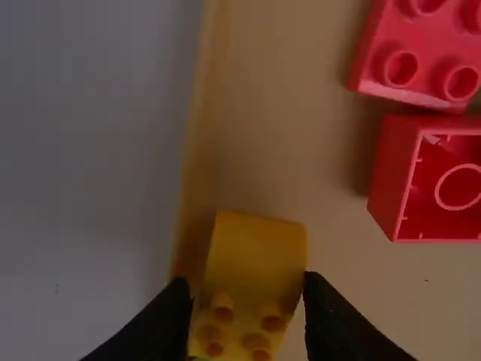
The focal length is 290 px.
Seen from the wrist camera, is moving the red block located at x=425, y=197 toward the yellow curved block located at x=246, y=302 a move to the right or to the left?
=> Left
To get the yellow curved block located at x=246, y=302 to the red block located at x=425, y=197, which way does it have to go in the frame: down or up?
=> Up
